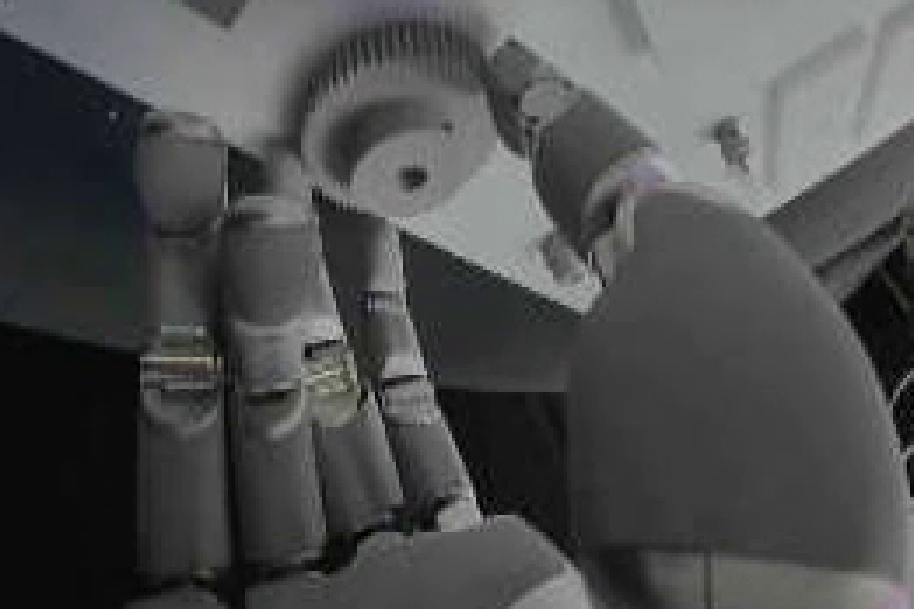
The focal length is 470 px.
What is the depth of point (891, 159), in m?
0.327
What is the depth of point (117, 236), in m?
0.143
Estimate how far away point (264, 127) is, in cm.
12.5
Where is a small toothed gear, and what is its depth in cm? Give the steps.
Location: (393, 120)
Edges: (378, 29), (412, 215)
Apparent span = √((412 − 378)² + (215 − 29)²) = 189 px
Physical span ≈ 4.8 cm
Distance from the camera = focal length × physical span ÷ apparent span = 470 × 4.8 ÷ 189 = 11.9 cm
